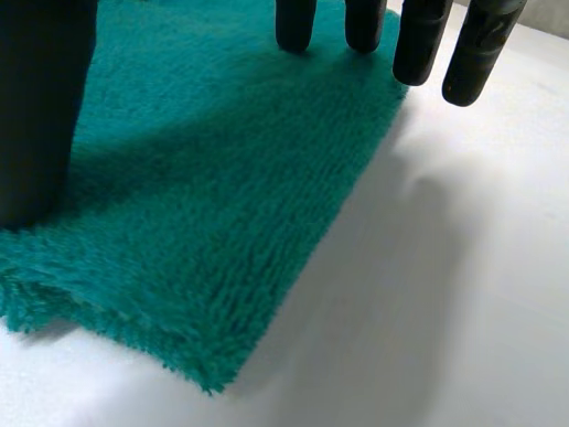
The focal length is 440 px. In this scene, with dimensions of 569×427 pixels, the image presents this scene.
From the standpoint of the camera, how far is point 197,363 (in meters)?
0.150

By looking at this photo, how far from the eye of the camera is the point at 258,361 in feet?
0.526

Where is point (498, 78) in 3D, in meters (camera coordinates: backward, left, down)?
(-0.361, -0.180, -0.113)

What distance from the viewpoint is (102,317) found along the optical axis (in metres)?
0.153

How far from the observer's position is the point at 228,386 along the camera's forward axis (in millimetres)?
152

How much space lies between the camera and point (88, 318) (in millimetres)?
152

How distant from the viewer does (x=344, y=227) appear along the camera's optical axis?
8.38 inches

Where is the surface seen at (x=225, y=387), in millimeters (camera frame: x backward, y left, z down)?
(-151, 20, 60)

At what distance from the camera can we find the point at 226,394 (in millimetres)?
150

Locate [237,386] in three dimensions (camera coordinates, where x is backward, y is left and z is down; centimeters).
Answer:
(-15.2, 1.6, 6.0)

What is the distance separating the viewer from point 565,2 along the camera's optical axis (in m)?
0.502

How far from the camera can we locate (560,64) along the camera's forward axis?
413 mm
